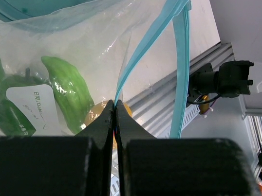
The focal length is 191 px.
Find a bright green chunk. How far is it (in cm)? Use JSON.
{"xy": [67, 90], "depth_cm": 25.6}
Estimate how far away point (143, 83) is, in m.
0.45
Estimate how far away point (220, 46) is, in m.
0.72
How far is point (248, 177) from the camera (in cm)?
3.1
